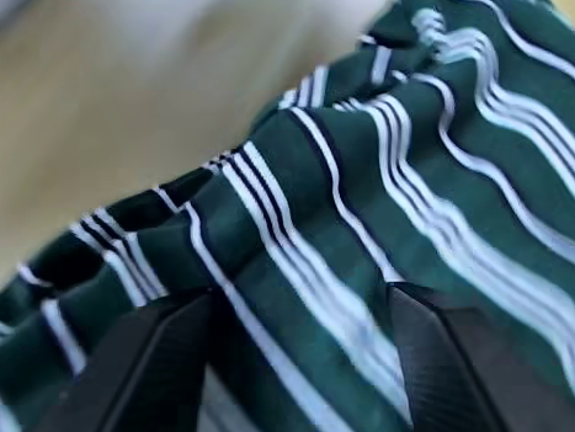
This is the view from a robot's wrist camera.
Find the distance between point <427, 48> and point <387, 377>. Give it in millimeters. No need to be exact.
Just about 119 mm.

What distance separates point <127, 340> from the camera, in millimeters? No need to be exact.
Point <127, 340> sits about 68 mm away.

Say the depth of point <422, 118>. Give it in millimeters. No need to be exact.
124 mm from the camera.

